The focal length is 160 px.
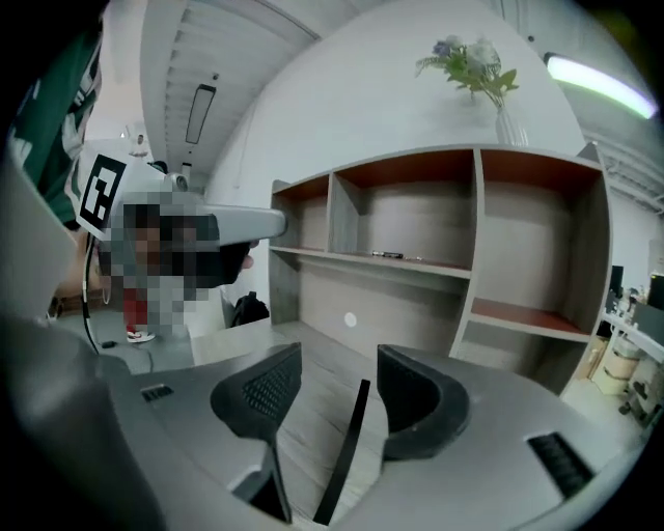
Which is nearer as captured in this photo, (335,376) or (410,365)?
(410,365)

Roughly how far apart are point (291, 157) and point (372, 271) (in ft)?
2.412

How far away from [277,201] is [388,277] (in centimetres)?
51.2

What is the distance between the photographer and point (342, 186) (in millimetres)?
402

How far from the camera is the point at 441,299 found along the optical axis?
0.325 metres

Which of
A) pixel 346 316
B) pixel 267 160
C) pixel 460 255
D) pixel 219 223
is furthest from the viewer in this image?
pixel 267 160

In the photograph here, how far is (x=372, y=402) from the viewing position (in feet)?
0.967

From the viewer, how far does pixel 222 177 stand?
188.5 cm

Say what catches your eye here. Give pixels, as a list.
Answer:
- thin dark strip (346, 445)

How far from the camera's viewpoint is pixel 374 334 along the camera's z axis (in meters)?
0.444

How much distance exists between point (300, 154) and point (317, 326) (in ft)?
2.620

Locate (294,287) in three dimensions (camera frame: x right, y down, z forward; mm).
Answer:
(-175, 92, 673)

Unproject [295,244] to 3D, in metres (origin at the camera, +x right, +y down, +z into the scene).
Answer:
(-0.173, -0.100, 0.680)

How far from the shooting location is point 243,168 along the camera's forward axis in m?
1.236

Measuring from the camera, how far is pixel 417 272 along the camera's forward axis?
0.359 meters

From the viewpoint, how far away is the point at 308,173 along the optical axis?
628 mm

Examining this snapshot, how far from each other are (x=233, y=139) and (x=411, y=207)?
2.623m

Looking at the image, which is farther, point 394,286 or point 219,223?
point 394,286
